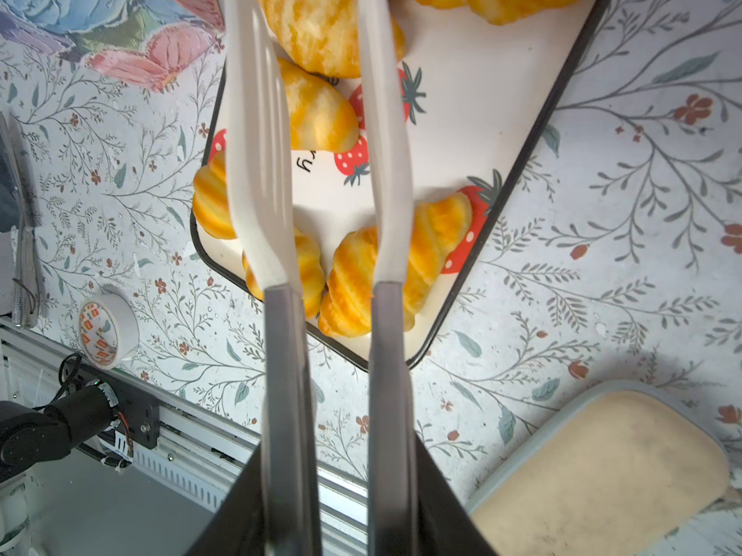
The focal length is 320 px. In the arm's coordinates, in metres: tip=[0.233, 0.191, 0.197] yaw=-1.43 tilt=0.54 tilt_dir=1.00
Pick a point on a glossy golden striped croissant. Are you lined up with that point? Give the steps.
Glossy golden striped croissant: at (321, 113)
Spot straight below the gripper: (434, 308)
Error right in the picture ≈ -0.084 m
Error up in the picture ≈ 0.141 m
Picture right, in the arm's axes = (cos(yaw), sin(yaw)) = (cos(-1.43), sin(-1.43)) = (0.140, -0.990)
Picture up, in the arm's axes = (-sin(yaw), cos(yaw)) = (0.990, 0.140)
Move = error right × picture right + error up × picture up = -0.084 × (0.140, -0.990) + 0.141 × (0.990, 0.140) = (0.128, 0.103) m
New position = tip + move = (0.233, 0.191) + (0.128, 0.103) = (0.361, 0.294) m
Length of the move = √(0.128² + 0.103²) = 0.164 m
Lined up (within 0.02 m)? 0.164 ≥ 0.02, so no
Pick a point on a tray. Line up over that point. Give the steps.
Tray: at (485, 99)
Spot straight below the gripper: (434, 308)
Error right in the picture ≈ 0.031 m
Error up in the picture ≈ 0.145 m
Picture right, in the arm's axes = (cos(yaw), sin(yaw)) = (cos(-1.43), sin(-1.43)) = (0.140, -0.990)
Picture up, in the arm's axes = (-sin(yaw), cos(yaw)) = (0.990, 0.140)
Move = error right × picture right + error up × picture up = 0.031 × (0.140, -0.990) + 0.145 × (0.990, 0.140) = (0.148, -0.010) m
New position = tip + move = (0.233, 0.191) + (0.148, -0.010) = (0.381, 0.181) m
Length of the move = √(0.148² + (-0.010)²) = 0.148 m
Already lined up (within 0.02 m)? 0.148 ≥ 0.02, so no
